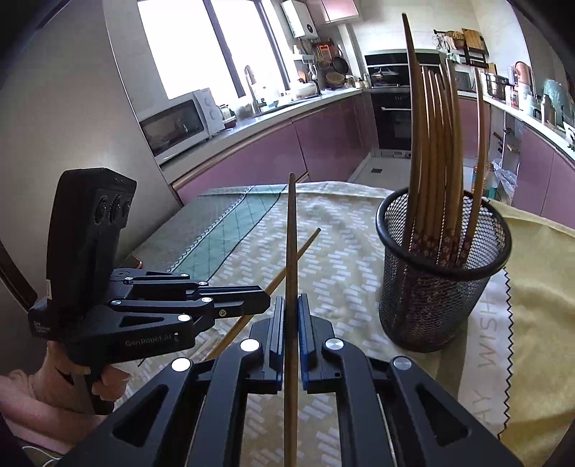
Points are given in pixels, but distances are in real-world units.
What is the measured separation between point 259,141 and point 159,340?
91.6 centimetres

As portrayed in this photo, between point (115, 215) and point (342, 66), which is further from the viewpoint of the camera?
point (342, 66)

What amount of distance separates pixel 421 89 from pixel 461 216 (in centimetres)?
8.9

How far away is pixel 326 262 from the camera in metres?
0.240

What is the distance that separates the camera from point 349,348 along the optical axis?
0.247ft

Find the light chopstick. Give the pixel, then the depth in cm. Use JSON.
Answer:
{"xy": [309, 242], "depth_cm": 26.3}

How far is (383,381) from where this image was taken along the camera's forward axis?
62 millimetres

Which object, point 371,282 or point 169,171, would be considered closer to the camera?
point 371,282

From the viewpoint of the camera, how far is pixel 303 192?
35.4cm

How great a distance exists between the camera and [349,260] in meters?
0.232

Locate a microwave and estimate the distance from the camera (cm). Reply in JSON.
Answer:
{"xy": [179, 122], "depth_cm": 72.9}

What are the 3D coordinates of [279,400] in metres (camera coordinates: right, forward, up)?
(-0.007, 0.142, -0.117)

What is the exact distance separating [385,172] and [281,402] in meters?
2.134

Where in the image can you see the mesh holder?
(441, 286)

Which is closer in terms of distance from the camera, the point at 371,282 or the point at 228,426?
the point at 228,426

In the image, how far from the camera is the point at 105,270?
0.365 ft

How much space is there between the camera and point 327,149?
136.6cm

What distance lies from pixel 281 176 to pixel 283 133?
0.222 metres

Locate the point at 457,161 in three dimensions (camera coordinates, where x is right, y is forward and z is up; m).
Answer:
(0.114, 0.107, 0.059)

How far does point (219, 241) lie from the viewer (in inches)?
13.08
